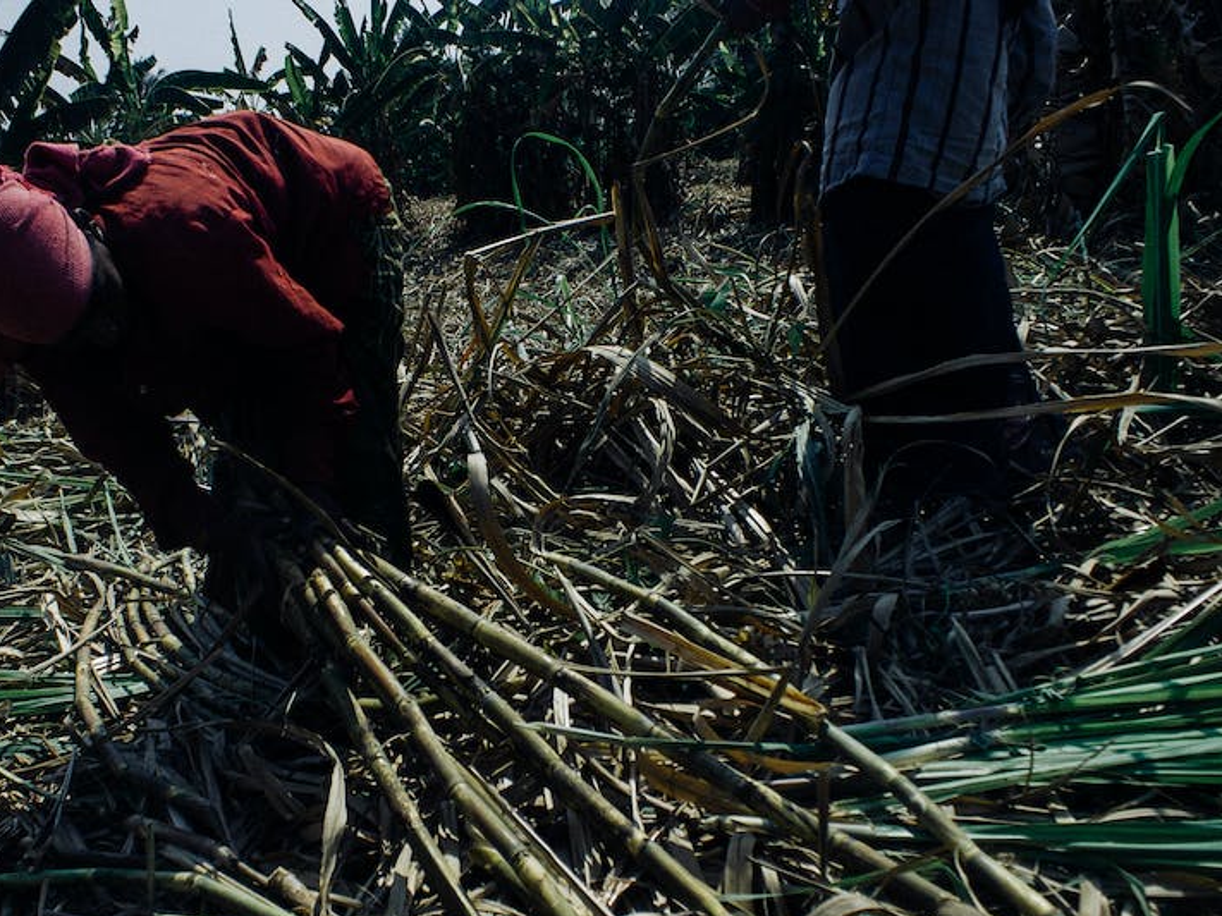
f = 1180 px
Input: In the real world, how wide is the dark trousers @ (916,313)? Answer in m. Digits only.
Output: 0.401
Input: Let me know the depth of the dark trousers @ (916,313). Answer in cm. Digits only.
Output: 249.8
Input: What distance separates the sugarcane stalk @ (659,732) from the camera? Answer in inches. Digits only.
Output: 71.6
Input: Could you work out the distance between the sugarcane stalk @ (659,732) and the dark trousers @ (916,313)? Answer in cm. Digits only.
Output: 120.3
